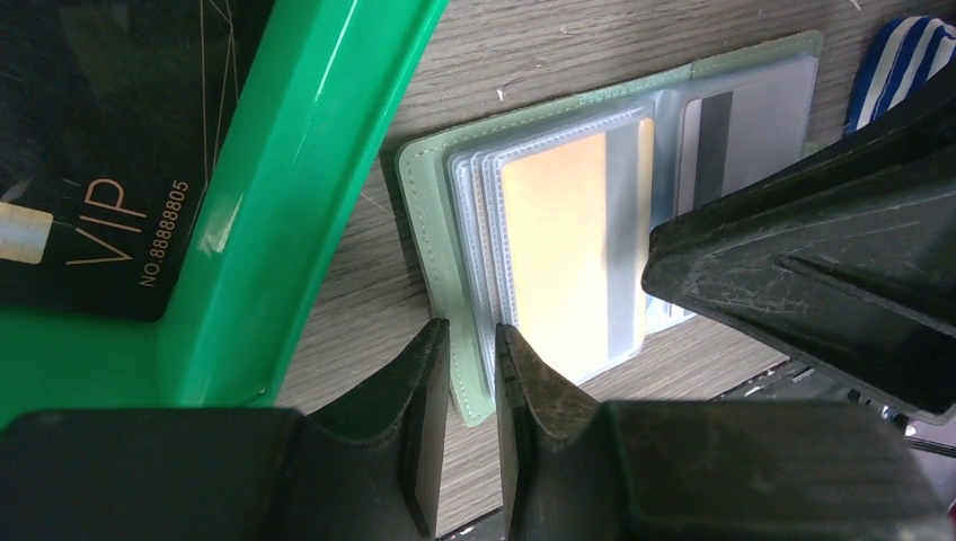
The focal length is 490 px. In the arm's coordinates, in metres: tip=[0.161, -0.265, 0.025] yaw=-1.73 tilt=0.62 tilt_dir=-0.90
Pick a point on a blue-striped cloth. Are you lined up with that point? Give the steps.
Blue-striped cloth: pixel (911, 51)
Spot straight below the gripper: (466, 327)
Gap right in the picture: about 0.174 m
Gap up in the picture: about 0.080 m
Picture right, in the arm's axes = (cos(yaw), sin(yaw)) = (cos(-1.73), sin(-1.73)) = (-0.159, -0.987)
Picture up, in the arm's axes = (-sin(yaw), cos(yaw)) = (0.987, -0.159)
Move = gap right * picture right + gap up * picture up = 0.174 * (-0.159, -0.987) + 0.080 * (0.987, -0.159) = (0.051, -0.184) m
Target = tip + move = (0.161, -0.265) + (0.051, -0.184) = (0.212, -0.449) m
Distance to move = sqrt(0.051^2 + (-0.184)^2) = 0.191 m
Lined up (within 0.02 m)? 0.191 >= 0.02, so no
